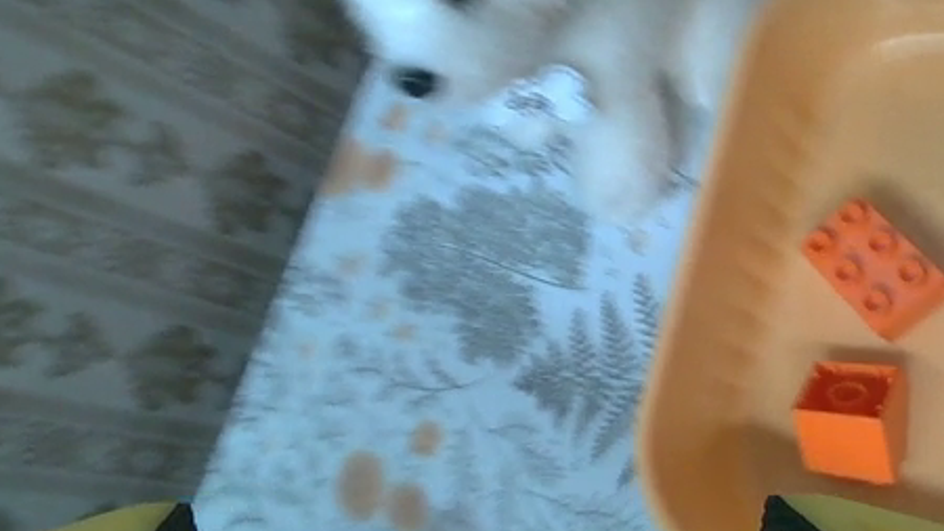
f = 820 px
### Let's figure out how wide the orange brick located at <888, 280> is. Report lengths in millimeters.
31mm

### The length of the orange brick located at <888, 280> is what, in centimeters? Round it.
5cm

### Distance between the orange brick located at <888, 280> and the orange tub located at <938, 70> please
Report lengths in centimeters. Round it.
10cm

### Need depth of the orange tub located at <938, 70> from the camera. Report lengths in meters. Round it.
0.33m

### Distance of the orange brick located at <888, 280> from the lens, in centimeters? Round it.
30cm

